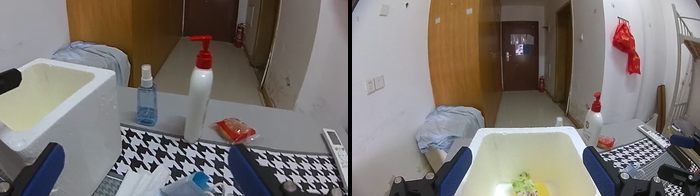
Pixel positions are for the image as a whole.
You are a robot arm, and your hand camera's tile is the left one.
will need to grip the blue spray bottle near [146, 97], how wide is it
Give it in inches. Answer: 1.5 inches.
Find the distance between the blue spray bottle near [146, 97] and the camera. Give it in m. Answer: 0.387 meters.
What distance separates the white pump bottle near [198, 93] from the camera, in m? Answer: 0.315 meters.
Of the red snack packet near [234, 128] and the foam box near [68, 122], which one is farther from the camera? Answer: The red snack packet.
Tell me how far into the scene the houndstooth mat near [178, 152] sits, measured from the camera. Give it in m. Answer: 0.346 meters.
